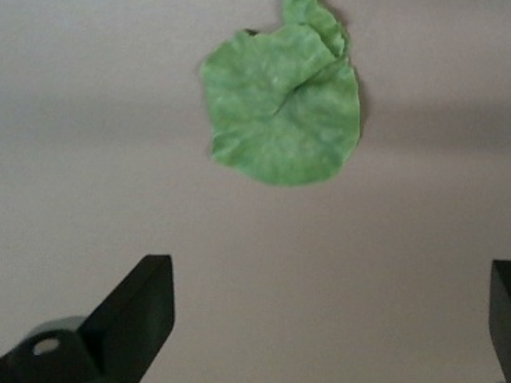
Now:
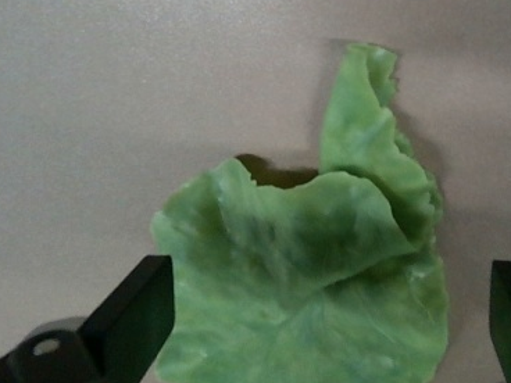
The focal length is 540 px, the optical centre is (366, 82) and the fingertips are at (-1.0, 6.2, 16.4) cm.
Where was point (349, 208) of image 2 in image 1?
[300, 42]
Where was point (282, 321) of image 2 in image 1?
[275, 111]
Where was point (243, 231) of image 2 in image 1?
[248, 66]
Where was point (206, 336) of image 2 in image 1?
[236, 132]
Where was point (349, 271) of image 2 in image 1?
[305, 77]
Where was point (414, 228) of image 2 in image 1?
[335, 51]
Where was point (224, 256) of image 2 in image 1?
[240, 82]
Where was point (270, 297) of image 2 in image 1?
[266, 99]
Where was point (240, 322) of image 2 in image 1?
[253, 118]
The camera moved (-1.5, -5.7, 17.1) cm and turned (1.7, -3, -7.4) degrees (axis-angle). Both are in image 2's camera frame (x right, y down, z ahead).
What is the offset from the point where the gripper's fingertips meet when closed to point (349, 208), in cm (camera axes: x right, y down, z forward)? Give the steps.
Match in image 1: (300, 42)
Lens distortion: small
Corrected for the turn = (300, 42) rotated by (-1.7, 3, 7.4) degrees = (333, 52)
Disparity in y = 52 - 208 = -156 px
Pixels from centre = 52 - 82 = -30 px
Depth = (focal length · move down - pixels from centre · move ahead) / disparity = (540 · (-5.7) - (-30) · 17.1) / (-156) = (-3078 - (-513)) / (-156) = -2565 / (-156) = 16.4 cm
Right of the camera = (x - centre x) · depth / focal length = (349 - 366) · 16.4 / 540 = -0.5 cm
Down from the camera = (y - centre y) · depth / focal length = (208 - 82) · 16.4 / 540 = 3.8 cm
Offset = (right, down, depth) - fingertips = (-0.5, 3.8, 16.4) - (-1.0, 6.2, 16.4) = (0.5, -2.4, 0.0) cm
Between the fingers? no
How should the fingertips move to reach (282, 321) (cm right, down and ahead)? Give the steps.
Match in image 1: (275, 111)
Lens distortion: small
Corrected for the turn = (275, 111) rotated by (-1.7, 3, 7.4) degrees = (300, 117)
Disparity in y = 117 - 321 = -204 px
Pixels from centre = 117 - 82 = 35 px
Depth = (focal length · move down - pixels from centre · move ahead) / disparity = (540 · (-5.7) - 35 · 17.1) / (-204) = (-3078 - 598.5) / (-204) = -3676.5 / (-204) = 18.0 cm
Right of the camera = (x - centre x) · depth / focal length = (282 - 366) · 18.0 / 540 = -2.8 cm
Down from the camera = (y - centre y) · depth / focal length = (321 - 82) · 18.0 / 540 = 8.0 cm
Offset = (right, down, depth) - fingertips = (-2.8, 8.0, 18.0) - (-1.0, 6.2, 16.4) = (-1.8, 1.8, 1.6) cm
Between the fingers? no
